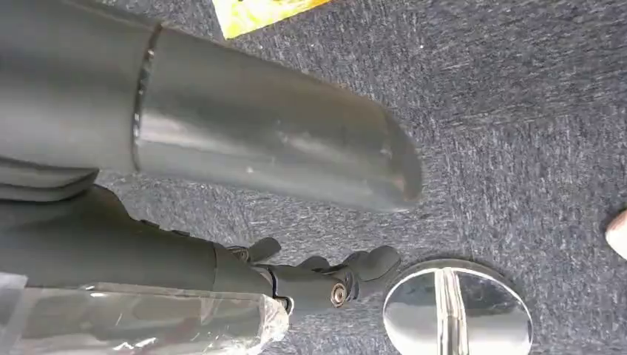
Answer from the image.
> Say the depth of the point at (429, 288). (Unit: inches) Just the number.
28.2
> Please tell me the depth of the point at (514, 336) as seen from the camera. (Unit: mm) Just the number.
697
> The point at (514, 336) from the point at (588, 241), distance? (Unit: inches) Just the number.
10.2
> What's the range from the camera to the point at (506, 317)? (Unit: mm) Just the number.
688
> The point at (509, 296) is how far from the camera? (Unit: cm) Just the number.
67.0
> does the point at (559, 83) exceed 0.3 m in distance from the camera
yes
